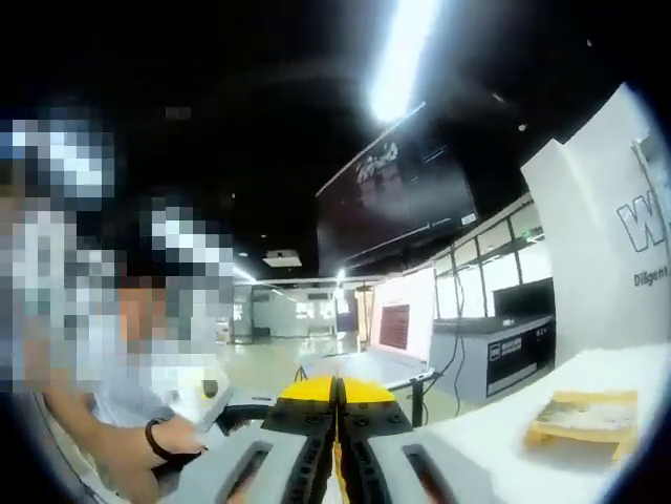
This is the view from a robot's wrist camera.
- How far back from the lens is the spot at pixel (x=501, y=347)? Round it. Spell it out.
- five feet
- How far back from the lens is the spot at pixel (x=463, y=261)? Round it. Spell it out.
- fourteen feet
- How far back from the lens is the spot at pixel (x=464, y=293)? Round it. Spell it out.
- fourteen feet
- How far back from the lens is the spot at pixel (x=488, y=113)? Round it. Spell it out.
- four feet
- How far back from the lens is the spot at pixel (x=308, y=371)? Round it. Spell it out.
- two feet
- How far back from the lens is the spot at pixel (x=189, y=118)? Round it. Spell it out.
- four feet
